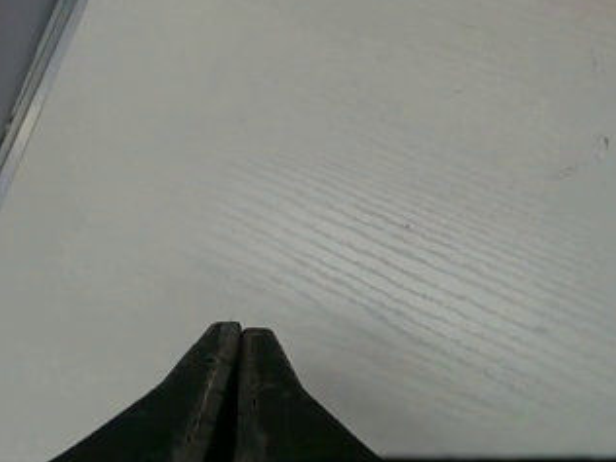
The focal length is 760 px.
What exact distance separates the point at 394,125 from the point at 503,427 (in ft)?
0.362

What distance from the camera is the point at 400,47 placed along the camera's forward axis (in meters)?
0.277

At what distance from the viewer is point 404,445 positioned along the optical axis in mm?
258

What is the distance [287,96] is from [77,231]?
91mm

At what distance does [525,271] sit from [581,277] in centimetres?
1.9

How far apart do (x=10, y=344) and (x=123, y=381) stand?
1.78 inches

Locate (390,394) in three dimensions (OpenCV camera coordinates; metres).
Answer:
(0.028, 0.056, 0.261)

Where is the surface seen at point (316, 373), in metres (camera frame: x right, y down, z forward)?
(0.003, 0.049, 0.263)

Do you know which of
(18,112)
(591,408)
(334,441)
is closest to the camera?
(334,441)

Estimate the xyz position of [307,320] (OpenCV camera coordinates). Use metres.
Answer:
(0.000, 0.031, 0.266)

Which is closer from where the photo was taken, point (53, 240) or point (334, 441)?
point (334, 441)

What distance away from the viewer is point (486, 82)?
0.273 meters

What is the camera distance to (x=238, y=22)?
282 mm

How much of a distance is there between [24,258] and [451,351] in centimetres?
15.7

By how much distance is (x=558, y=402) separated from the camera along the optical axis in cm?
25.7

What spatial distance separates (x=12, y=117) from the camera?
28.5 cm

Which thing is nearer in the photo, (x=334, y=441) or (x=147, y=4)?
(x=334, y=441)

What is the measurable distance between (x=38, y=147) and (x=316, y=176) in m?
0.105

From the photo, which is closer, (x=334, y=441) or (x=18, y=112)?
(x=334, y=441)

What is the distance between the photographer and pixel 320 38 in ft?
0.916

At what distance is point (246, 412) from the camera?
0.097 metres

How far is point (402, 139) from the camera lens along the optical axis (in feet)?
0.893

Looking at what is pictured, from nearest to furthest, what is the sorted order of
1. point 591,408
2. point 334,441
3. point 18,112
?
point 334,441 → point 591,408 → point 18,112
